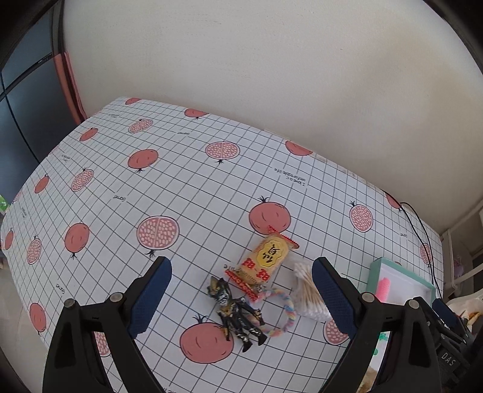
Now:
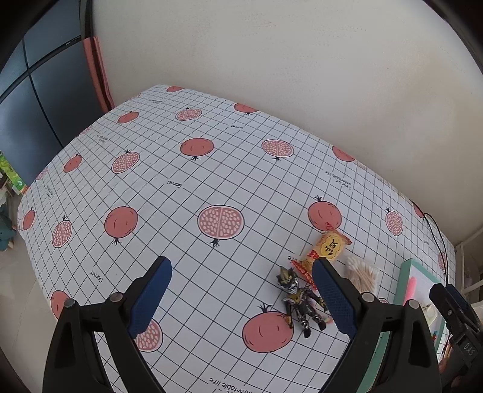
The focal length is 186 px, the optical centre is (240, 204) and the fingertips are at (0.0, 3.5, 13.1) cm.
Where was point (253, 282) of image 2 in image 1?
[187, 292]
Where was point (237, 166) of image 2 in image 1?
[178, 174]
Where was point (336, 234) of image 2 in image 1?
[279, 238]
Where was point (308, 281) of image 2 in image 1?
[245, 291]
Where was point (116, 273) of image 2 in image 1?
[74, 285]
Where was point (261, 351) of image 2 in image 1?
[201, 361]
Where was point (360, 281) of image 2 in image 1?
[310, 289]
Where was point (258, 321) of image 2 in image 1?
[194, 331]
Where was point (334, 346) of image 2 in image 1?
[284, 359]
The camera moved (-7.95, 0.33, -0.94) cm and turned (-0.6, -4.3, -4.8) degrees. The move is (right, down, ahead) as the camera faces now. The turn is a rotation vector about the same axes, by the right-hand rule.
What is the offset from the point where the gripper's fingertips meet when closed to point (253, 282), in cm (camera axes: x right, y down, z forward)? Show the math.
Match in image 1: (187, 292)
Lens distortion: too large to triangulate
Depth by eye ≈ 23.2 cm
Right of the camera ≈ 1.7 cm
Down from the camera ≈ 10.4 cm
Offset = (right, down, depth) − fingertips = (1.7, 10.4, 23.2) − (0.0, 3.5, 13.1) = (1.7, 6.9, 10.1) cm
Between the fingers? no
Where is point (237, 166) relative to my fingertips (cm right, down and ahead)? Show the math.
Match in image 1: (178, 174)
Lens distortion: too large to triangulate
Depth by eye ≈ 34.1 cm
Right of the camera = (x − centre x) × depth ÷ focal length = (237 − 240) × 34.1 ÷ 186 = -0.6 cm
Down from the camera = (y − centre y) × depth ÷ focal length = (166 − 204) × 34.1 ÷ 186 = -7.0 cm
Offset = (right, down, depth) − fingertips = (-0.6, -7.0, 34.1) − (0.0, 3.5, 13.1) = (-0.6, -10.5, 21.0) cm
Between the fingers? no
